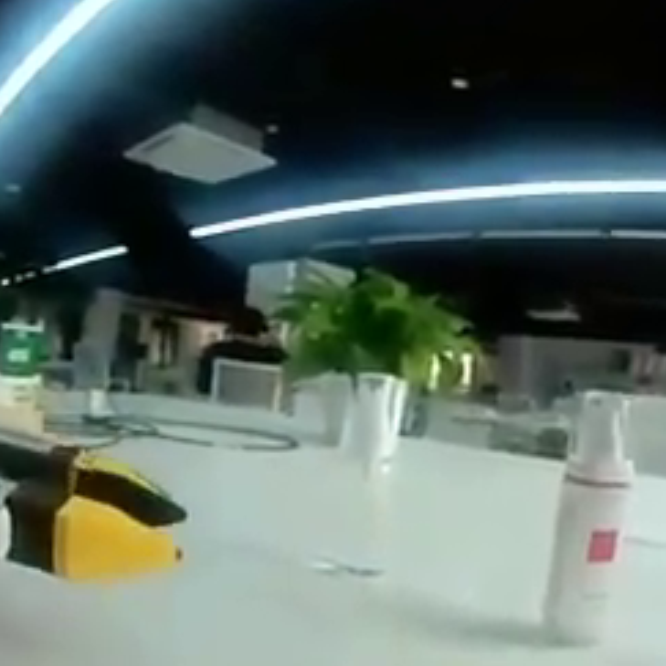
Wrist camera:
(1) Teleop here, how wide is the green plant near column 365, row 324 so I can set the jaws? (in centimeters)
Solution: 16.5 cm
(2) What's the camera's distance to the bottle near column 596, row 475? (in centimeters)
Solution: 26.1 cm
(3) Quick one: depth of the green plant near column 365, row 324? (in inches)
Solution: 35.7 in
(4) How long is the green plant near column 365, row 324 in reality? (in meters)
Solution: 0.337 m
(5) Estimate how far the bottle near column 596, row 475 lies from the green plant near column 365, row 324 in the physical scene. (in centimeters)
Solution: 68.7 cm
